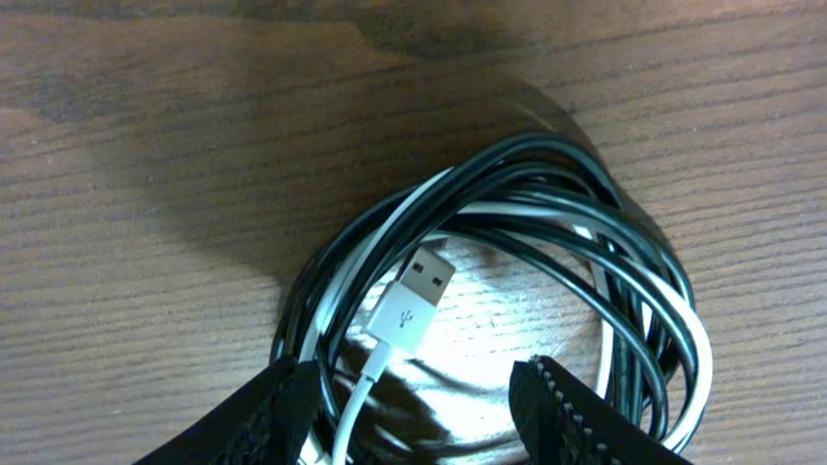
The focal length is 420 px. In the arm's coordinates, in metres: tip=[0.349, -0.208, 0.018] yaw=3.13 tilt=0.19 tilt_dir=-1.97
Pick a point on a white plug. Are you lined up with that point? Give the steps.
White plug: at (416, 291)
Where the gripper would land: (411, 370)
Gap right in the picture ≈ 0.001 m
Gap up in the picture ≈ 0.018 m
Picture right, in the arm's axes = (cos(yaw), sin(yaw)) = (cos(3.13), sin(3.13)) = (-1.000, 0.012)
Picture up, in the arm's axes = (-sin(yaw), cos(yaw)) = (-0.012, -1.000)
Move = gap right × picture right + gap up × picture up = 0.001 × (-1.000, 0.012) + 0.018 × (-0.012, -1.000) = (-0.001, -0.018) m
New position = tip + move = (0.349, -0.208) + (-0.001, -0.018) = (0.348, -0.226) m
Distance to move = √((-0.001)² + (-0.018)²) = 0.018 m
Lined up (within 0.02 m)? 0.018 < 0.02, so yes
